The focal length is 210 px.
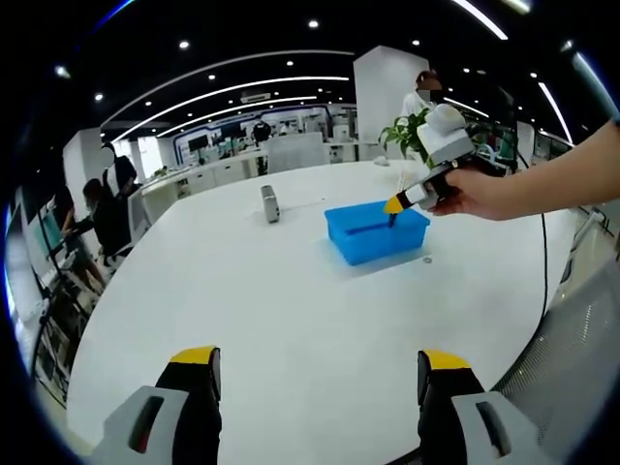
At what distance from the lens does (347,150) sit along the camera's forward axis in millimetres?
3335

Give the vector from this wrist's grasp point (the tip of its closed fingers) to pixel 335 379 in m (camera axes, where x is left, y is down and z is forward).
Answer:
(-0.012, 0.072, 0.064)

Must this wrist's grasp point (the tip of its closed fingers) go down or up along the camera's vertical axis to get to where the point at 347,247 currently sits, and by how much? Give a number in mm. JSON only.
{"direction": "up", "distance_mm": 64}

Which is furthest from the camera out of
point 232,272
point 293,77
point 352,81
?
point 352,81

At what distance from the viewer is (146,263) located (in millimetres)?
393

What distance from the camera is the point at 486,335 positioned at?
181mm

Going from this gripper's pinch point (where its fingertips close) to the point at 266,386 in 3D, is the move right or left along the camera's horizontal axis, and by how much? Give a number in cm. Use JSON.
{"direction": "left", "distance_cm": 6.0}

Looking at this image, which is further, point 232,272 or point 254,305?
point 232,272

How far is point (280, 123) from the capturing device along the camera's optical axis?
4299 millimetres

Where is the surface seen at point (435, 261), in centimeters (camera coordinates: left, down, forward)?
(-20.0, 1.8, 31.7)

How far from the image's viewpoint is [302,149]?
1457mm

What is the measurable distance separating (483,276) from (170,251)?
0.694 m

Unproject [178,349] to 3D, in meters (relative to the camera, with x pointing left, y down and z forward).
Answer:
(0.193, 0.134, 0.206)

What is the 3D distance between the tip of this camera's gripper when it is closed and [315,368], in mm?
101

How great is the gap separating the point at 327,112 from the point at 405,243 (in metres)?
5.351

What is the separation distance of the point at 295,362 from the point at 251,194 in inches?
26.73

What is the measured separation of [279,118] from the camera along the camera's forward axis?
4.245 metres

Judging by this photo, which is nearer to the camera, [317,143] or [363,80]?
[317,143]

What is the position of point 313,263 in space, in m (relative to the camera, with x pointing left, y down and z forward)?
(0.012, 0.022, 0.343)

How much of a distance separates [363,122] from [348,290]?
3.408m

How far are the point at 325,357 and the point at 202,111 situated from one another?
19.219 ft

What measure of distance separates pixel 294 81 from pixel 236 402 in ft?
17.533

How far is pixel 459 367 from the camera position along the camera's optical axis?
2.78 inches

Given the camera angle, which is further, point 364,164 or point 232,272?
point 364,164

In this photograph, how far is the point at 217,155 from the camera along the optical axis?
13.283 feet

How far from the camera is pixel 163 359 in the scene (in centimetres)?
18.8

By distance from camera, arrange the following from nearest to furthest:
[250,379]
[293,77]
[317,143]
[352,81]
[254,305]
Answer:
[250,379], [254,305], [317,143], [293,77], [352,81]
